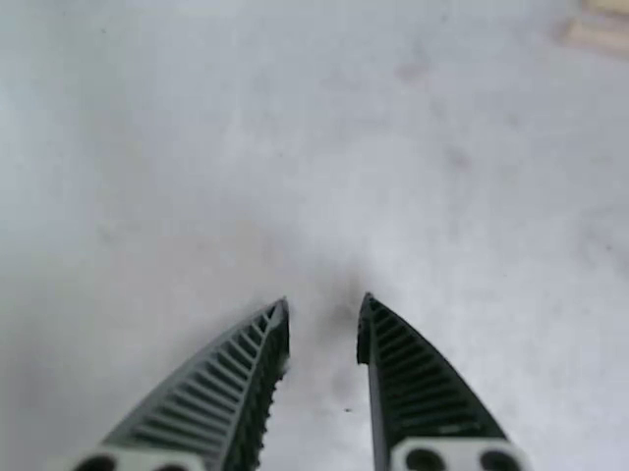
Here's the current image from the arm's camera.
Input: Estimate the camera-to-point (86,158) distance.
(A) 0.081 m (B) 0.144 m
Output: (B)
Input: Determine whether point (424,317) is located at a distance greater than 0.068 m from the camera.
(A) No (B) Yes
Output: (B)
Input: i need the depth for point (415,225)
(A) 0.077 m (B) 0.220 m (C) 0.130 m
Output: (C)
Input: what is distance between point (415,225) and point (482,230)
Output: 0.019 m
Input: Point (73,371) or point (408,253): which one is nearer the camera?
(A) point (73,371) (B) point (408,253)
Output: (B)
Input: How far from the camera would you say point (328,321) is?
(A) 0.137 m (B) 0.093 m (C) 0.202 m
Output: (A)
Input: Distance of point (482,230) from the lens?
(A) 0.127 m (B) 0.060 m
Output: (A)
